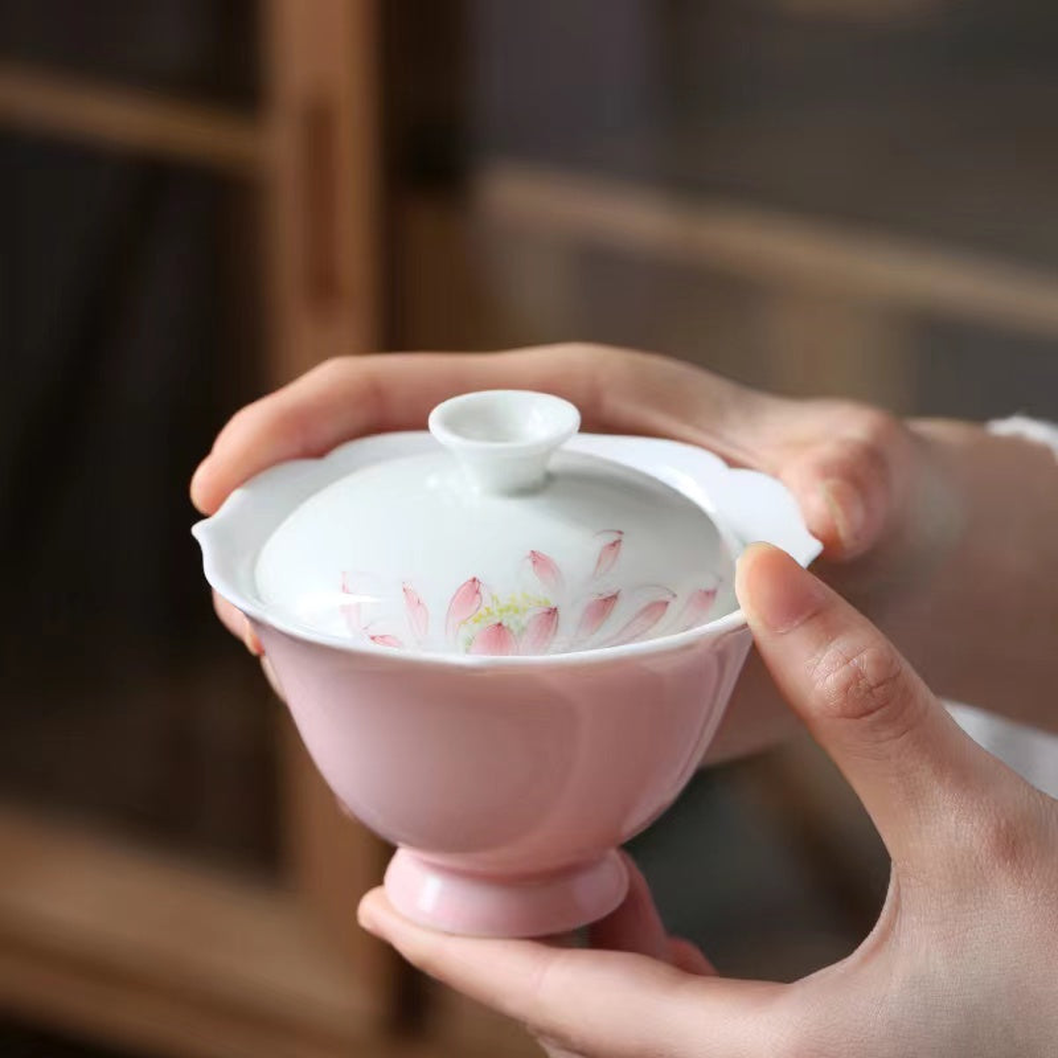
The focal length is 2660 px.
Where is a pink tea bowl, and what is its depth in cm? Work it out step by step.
Location: (505, 717)
Endpoints: (278, 680), (733, 680)
Size in pixels = 733 − 278 = 455 px
Real size ≈ 7.7 cm
Distance = focal length × real size ÷ size in pixels = 2660 × 7.7 ÷ 455 = 45.0 cm
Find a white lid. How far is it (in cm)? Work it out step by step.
Location: (497, 545)
Endpoints: (263, 545), (724, 545)
Size in pixels = 724 − 263 = 461 px
Real size ≈ 7.8 cm
Distance = focal length × real size ÷ size in pixels = 2660 × 7.8 ÷ 461 = 45.0 cm
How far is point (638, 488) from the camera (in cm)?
46.6
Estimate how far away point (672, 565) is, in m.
0.452
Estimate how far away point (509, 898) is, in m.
0.486
